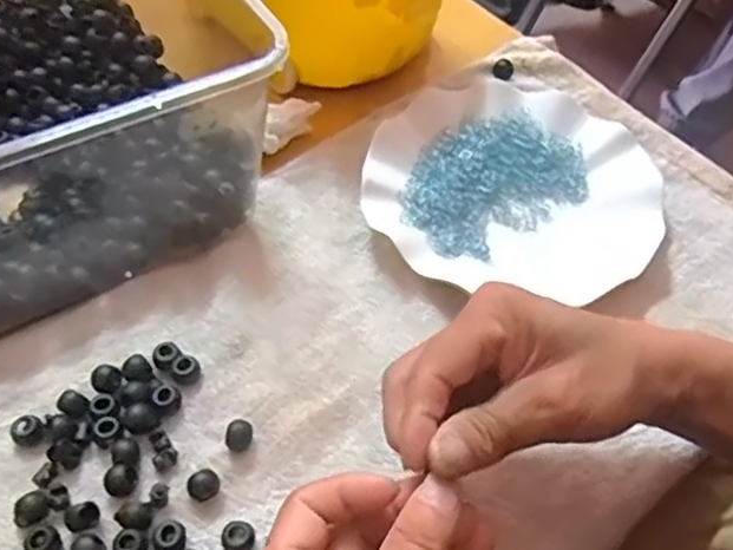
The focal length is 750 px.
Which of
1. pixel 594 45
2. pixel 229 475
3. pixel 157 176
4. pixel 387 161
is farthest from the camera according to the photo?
pixel 594 45

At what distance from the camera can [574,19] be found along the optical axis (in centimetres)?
153.2

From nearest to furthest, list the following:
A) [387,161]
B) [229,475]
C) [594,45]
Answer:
[229,475] → [387,161] → [594,45]

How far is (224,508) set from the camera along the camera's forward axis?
36.6 centimetres

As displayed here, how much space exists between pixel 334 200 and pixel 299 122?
69mm

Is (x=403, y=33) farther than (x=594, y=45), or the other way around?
(x=594, y=45)

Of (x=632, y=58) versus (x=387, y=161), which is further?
(x=632, y=58)

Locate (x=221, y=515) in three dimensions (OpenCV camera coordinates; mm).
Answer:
(-70, 116, 364)

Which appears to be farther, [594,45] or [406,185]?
[594,45]

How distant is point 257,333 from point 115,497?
113 millimetres

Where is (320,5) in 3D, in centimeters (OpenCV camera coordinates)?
(-2.9, -17.2, 47.9)

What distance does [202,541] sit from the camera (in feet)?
1.17

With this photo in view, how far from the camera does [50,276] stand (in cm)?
40.6

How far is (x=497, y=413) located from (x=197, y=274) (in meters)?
0.21

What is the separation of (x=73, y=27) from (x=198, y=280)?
21.9 cm

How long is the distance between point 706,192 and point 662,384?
0.23m

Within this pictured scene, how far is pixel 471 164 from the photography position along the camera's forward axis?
48.4cm

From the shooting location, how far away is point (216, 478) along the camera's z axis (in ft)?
1.20

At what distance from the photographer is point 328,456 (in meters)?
0.38

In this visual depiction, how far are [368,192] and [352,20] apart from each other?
11.9 cm

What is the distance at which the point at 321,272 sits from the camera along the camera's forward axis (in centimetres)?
45.1

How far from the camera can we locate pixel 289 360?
0.42 m

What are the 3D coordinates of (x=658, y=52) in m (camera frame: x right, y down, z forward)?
(0.557, -0.425, 1.439)
